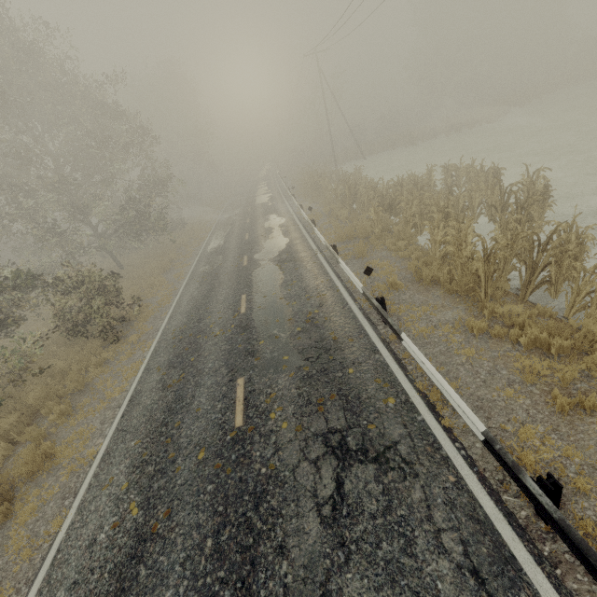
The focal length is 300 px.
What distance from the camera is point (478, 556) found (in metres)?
3.65

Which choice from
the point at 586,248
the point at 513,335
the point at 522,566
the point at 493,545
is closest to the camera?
the point at 522,566

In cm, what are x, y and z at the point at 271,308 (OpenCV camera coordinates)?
(-94, 35, 1056)

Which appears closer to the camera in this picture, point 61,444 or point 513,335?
point 513,335

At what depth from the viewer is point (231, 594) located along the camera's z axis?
3.99 meters

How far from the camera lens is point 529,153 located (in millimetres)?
19531

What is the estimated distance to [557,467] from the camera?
4.32 m

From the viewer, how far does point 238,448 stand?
595cm

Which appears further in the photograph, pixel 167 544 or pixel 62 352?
pixel 62 352

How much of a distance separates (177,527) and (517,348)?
731cm

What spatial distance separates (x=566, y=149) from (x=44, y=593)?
90.3ft

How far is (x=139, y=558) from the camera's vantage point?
15.7ft

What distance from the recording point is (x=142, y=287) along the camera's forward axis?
19.0 m

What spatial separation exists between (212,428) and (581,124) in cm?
3066

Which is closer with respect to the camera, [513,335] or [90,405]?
[513,335]

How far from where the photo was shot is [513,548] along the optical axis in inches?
143

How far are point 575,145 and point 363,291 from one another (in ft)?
65.0

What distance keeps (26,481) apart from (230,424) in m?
5.61

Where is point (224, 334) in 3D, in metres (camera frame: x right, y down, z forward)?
(-2.49, 1.21, 10.02)

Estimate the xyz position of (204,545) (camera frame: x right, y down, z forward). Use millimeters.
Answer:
(-1451, 3820, 4621)

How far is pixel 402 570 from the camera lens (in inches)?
146

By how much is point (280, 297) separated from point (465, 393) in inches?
271

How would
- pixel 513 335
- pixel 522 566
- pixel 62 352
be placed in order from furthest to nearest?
pixel 62 352 > pixel 513 335 > pixel 522 566
